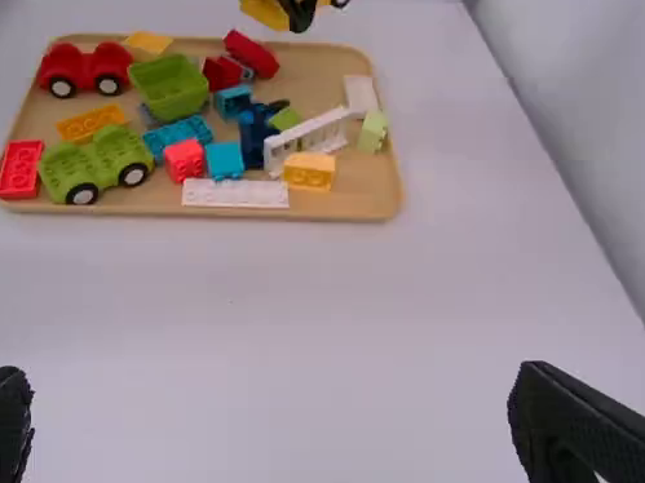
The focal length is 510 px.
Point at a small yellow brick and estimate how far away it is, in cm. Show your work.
Position in the image: (309, 171)
Opposite edges: (283, 171), (335, 171)
Apparent span = 335 - 283 = 52 px
Physical span ~ 4.8 cm
Distance from the camera = focal length * physical span / apparent span = 510 * 4.8 / 52 = 47.1 cm
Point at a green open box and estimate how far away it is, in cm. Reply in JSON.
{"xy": [169, 88], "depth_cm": 52.7}
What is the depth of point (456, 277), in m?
0.441
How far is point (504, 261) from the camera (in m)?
0.455
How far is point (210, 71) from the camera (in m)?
0.555
